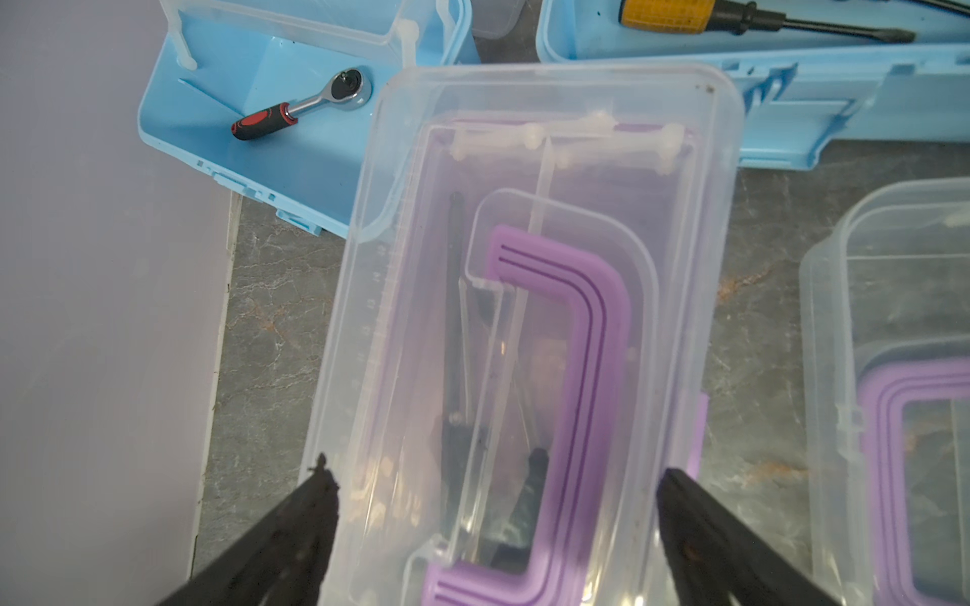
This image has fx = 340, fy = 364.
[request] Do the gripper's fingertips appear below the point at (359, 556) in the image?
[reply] no
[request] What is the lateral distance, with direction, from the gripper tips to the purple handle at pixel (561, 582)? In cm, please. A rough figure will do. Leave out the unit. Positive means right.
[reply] 2
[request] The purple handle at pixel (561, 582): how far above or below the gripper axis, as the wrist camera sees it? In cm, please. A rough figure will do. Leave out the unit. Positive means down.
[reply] 4
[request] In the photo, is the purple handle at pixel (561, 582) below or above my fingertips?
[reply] below
